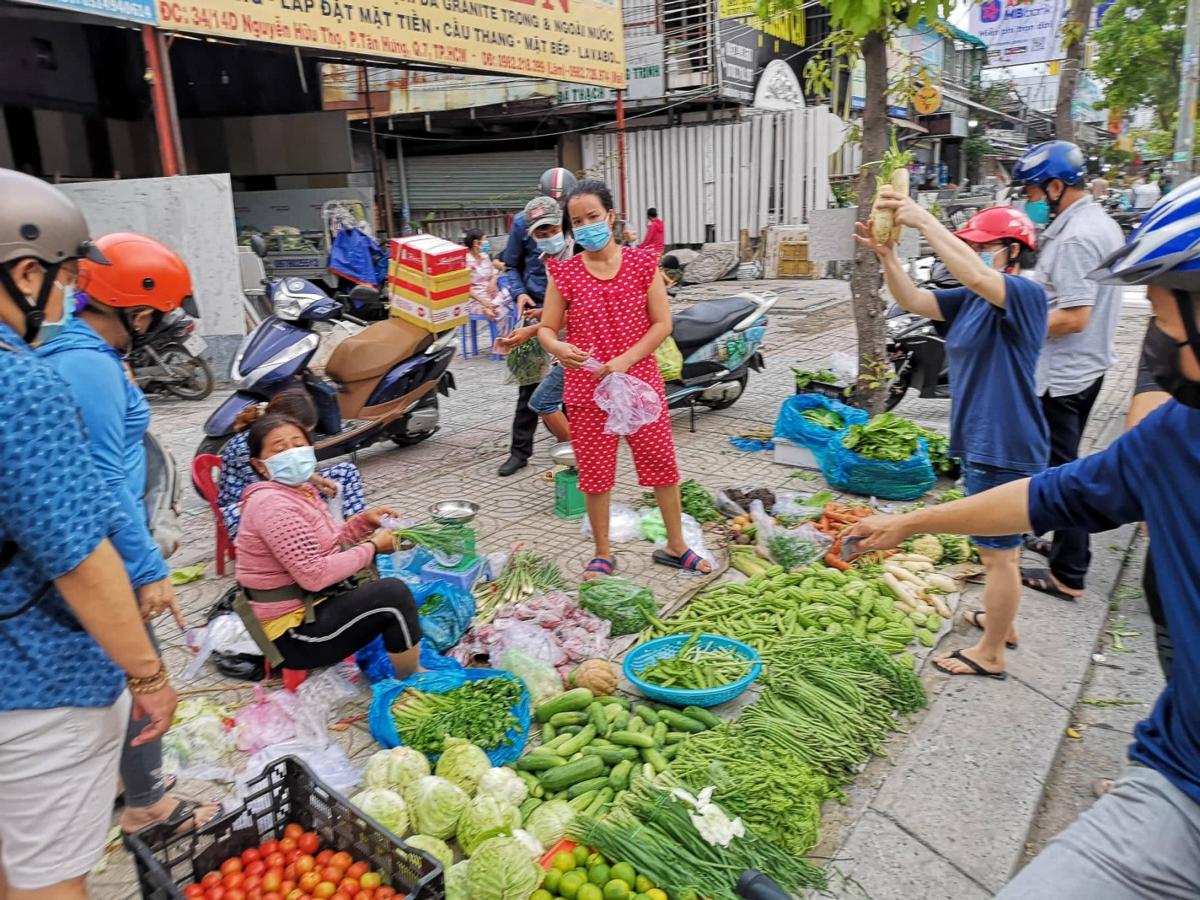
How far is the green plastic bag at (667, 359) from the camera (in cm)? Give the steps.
Endpoints: (665, 337), (679, 379)
True size: about 36.0 cm
Size in pixels = sqrt((679 - 665)^2 + (379 - 337)^2) = 44 px
Focal length: about 830 px
Depth = focal length * true size / size in pixels = 830 * 36.0 / 44 = 679.1 cm
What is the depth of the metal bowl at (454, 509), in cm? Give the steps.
Endpoints: (429, 511), (479, 510)
True size: about 27.5 cm
Size in pixels = sqrt((479 - 429)^2 + (511 - 510)^2) = 50 px
Depth = focal length * true size / size in pixels = 830 * 27.5 / 50 = 456.5 cm
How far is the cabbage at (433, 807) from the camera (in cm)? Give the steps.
Endpoints: (404, 799), (470, 799)
True size: about 21.6 cm
Size in pixels = 470 - 404 = 66 px
Depth = focal length * true size / size in pixels = 830 * 21.6 / 66 = 271.6 cm
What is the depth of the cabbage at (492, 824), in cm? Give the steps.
Endpoints: (456, 839), (518, 807)
True size: about 22.7 cm
Size in pixels = sqrt((518 - 456)^2 + (839 - 807)^2) = 70 px
Depth = focal length * true size / size in pixels = 830 * 22.7 / 70 = 269.2 cm
